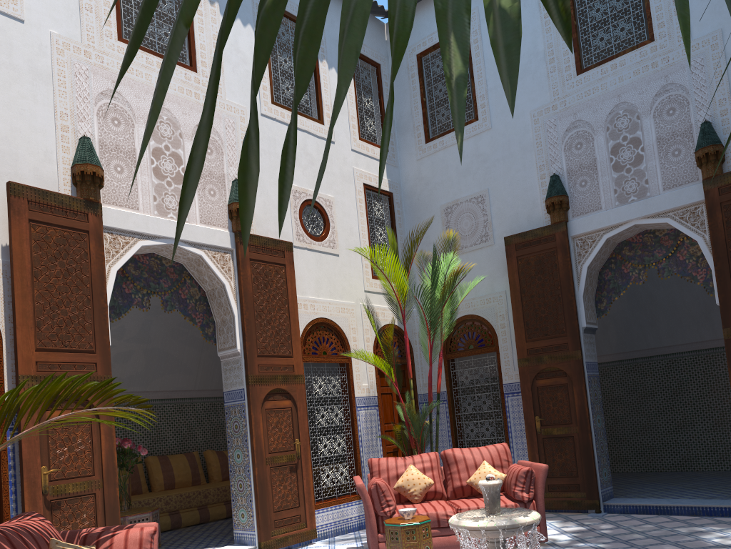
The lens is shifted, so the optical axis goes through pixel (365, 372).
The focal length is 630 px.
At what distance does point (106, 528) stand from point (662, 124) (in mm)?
4926

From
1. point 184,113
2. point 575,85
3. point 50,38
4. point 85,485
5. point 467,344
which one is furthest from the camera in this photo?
point 467,344

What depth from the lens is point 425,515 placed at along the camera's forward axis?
4.02 meters

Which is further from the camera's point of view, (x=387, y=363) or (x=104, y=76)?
(x=387, y=363)

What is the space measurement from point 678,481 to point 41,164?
6113 mm

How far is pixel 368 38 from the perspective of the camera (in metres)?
6.60

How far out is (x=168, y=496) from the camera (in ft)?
19.8

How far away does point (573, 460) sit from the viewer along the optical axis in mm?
5372

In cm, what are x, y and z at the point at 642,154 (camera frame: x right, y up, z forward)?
(224, 177, 506)

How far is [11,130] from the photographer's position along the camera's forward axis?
149 inches

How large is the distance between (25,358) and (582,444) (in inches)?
166

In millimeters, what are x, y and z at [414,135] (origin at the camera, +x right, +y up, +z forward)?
(516, 2506, 6595)

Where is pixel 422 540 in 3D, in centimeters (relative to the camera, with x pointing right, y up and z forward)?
(35, -102, 381)

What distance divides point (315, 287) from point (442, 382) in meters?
1.70

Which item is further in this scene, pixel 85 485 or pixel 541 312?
pixel 541 312

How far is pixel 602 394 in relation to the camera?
7.57 metres

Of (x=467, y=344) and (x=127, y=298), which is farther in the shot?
(x=467, y=344)

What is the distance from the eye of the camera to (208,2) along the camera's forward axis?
5.03 meters

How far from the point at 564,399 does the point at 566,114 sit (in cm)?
250

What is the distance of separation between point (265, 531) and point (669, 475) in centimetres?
448

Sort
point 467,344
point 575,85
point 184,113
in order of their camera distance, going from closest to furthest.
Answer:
point 184,113, point 575,85, point 467,344

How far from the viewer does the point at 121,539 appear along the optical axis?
9.79 ft

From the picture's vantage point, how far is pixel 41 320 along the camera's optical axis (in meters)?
3.68
